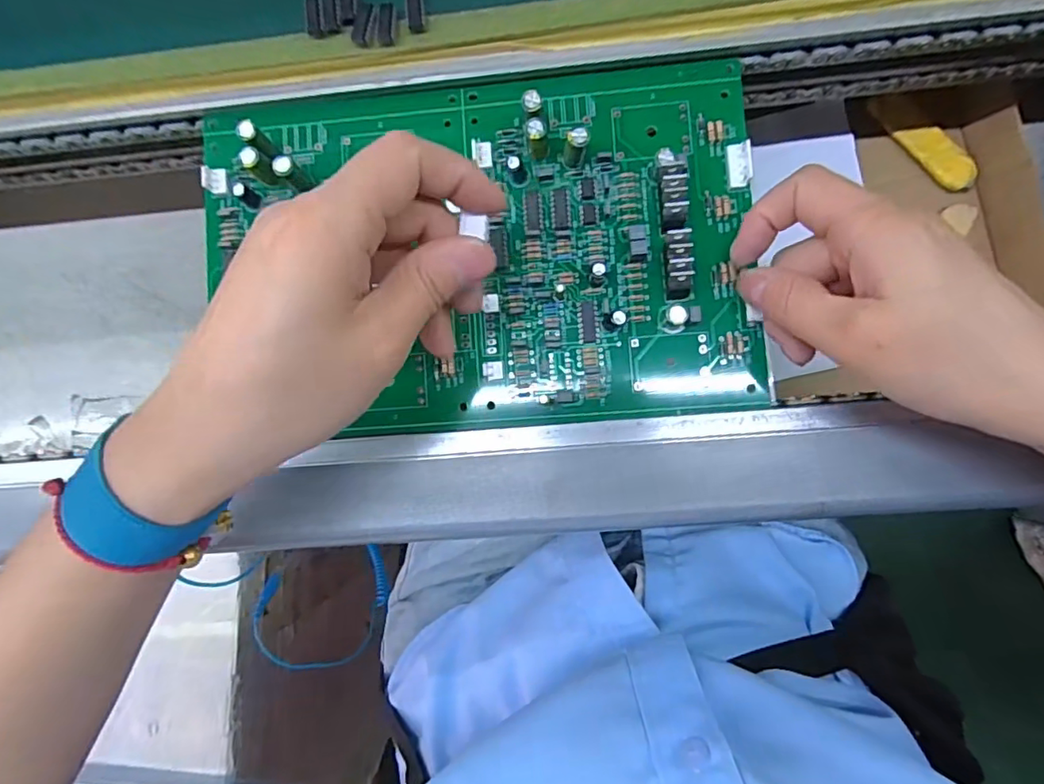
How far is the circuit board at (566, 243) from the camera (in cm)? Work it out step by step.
Edge pixels: (206, 254), (751, 206)
Actual size ≈ 25.2 cm
Size in the image = √((751 − 206)² + (254 − 206)²) = 547 px
Focal length ≈ 550 px
Distance from the camera = focal length × actual size ÷ size in the image = 550 × 25.2 ÷ 547 = 25.3 cm
